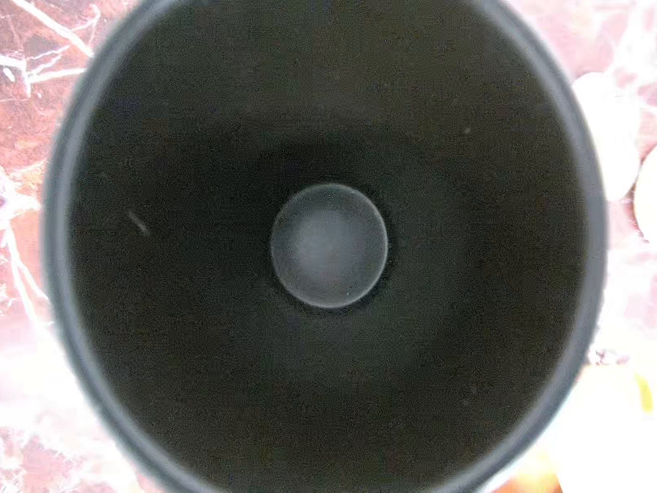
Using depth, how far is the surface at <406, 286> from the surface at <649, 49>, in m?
0.346
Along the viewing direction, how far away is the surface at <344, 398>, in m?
0.084
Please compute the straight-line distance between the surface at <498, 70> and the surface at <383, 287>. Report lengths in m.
0.093
